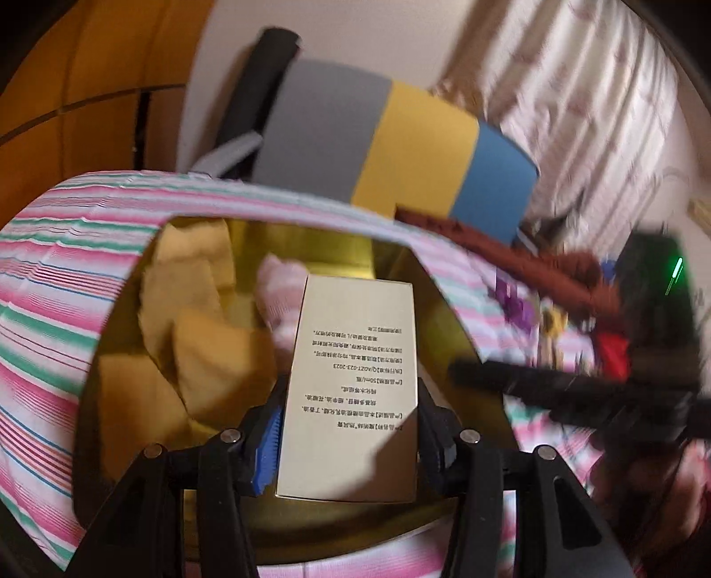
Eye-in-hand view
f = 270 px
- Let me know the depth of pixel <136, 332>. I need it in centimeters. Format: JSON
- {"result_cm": 16.4}
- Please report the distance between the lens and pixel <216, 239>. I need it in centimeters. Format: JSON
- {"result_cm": 21.1}
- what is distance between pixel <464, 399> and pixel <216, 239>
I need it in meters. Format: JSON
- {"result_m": 0.254}
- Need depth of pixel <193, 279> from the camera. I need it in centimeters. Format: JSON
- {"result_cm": 17.8}
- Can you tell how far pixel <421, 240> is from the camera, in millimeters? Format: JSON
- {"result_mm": 468}
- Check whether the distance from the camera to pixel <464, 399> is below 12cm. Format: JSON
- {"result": false}
